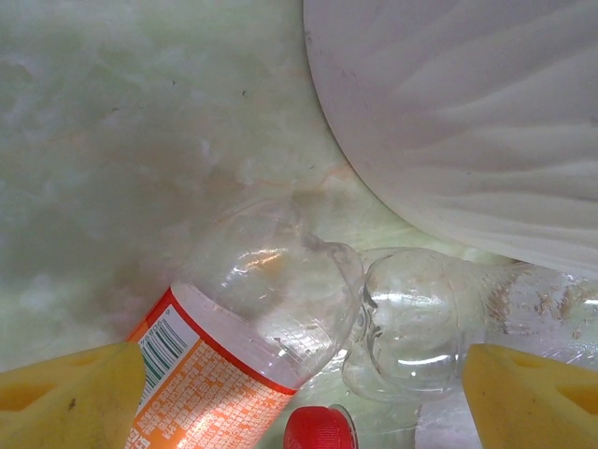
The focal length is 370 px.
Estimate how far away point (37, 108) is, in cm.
13.3
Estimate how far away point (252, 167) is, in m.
0.160
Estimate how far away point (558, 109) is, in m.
0.068
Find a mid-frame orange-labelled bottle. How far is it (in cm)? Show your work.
Position in the image: (263, 304)
Edge pixels: (166, 293), (298, 388)
Apparent span = √((298 - 166)² + (388 - 293)²) = 163 px
True span ≈ 5.1 cm
Depth = focal length · true span / apparent span = 370 · 5.1 / 163 = 11.6 cm
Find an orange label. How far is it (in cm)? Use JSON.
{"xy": [204, 401], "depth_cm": 10.1}
